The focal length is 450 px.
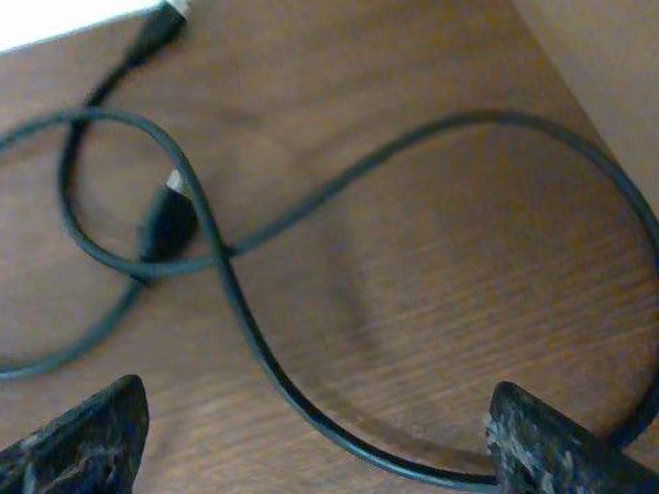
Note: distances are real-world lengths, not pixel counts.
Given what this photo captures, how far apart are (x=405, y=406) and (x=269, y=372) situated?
0.184 ft

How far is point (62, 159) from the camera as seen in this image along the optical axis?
0.228m

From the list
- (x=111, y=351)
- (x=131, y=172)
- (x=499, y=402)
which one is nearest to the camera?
(x=499, y=402)

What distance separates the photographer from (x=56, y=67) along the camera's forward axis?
254 mm

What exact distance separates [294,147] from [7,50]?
0.189 metres

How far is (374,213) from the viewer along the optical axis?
0.210 meters

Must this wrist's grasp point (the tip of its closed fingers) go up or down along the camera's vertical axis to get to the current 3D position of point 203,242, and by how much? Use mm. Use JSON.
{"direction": "up", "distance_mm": 37}

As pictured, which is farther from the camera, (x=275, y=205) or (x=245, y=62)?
(x=245, y=62)

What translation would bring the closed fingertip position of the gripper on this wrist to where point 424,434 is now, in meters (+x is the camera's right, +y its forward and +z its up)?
(0.039, 0.079, -0.039)

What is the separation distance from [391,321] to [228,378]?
2.86 inches

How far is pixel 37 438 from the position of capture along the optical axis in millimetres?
65

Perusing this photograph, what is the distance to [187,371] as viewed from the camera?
18.7 centimetres

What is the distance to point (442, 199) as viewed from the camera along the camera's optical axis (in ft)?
0.693

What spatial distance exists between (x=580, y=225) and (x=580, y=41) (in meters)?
0.107

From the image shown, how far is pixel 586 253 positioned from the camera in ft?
0.650

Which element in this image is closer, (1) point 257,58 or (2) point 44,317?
(2) point 44,317

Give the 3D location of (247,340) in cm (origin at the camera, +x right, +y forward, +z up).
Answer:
(-3.5, 18.9, -4.0)

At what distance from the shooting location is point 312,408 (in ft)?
0.579

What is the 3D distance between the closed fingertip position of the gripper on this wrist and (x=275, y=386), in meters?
0.092

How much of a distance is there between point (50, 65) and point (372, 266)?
0.223m

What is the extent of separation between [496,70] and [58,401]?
0.867 ft

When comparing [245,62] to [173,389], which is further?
[245,62]

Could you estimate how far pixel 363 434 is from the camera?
17.5 cm

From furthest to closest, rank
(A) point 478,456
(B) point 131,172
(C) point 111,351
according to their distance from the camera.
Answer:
(B) point 131,172
(C) point 111,351
(A) point 478,456

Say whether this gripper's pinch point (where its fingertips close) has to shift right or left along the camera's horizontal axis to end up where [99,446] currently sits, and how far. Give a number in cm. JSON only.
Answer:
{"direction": "left", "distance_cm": 3.7}

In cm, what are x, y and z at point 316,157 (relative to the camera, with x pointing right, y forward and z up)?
(-0.7, 22.3, 4.5)

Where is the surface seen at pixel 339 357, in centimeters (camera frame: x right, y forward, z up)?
(0.4, 18.6, -4.6)
